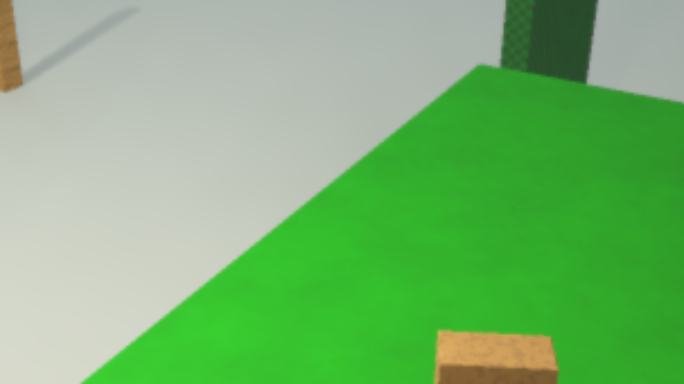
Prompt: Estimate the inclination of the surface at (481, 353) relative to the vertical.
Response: 89 degrees.

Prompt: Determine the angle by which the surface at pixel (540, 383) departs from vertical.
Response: 0 degrees.

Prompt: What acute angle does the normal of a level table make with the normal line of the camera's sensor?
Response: 63 degrees.

